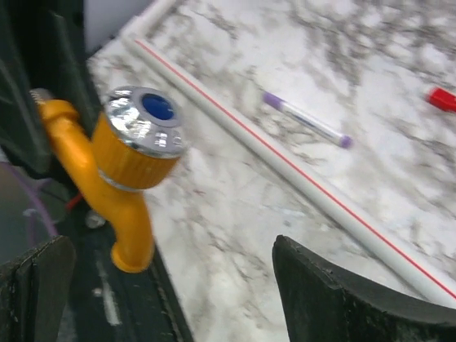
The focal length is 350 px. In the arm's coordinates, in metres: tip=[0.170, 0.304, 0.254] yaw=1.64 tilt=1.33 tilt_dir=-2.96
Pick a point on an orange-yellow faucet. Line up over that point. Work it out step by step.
Orange-yellow faucet: at (118, 163)
Where the gripper would land: (283, 310)
Offset right in the picture ≈ -0.010 m
Offset up in the picture ≈ 0.026 m
Picture right, in the arm's axes = (cos(yaw), sin(yaw)) = (cos(1.64), sin(1.64)) = (-0.069, 0.998)
Picture up, in the arm's axes = (-sin(yaw), cos(yaw)) = (-0.998, -0.069)
Move = offset right × picture right + offset up × picture up = -0.010 × (-0.069, 0.998) + 0.026 × (-0.998, -0.069) = (-0.025, -0.012) m
Target = tip + move = (0.170, 0.304) + (-0.025, -0.012) = (0.145, 0.292) m
Distance to move = √((-0.025)² + (-0.012)²) = 0.028 m
Lined up before the move (within 0.02 m)? 0.028 ≥ 0.02, so no
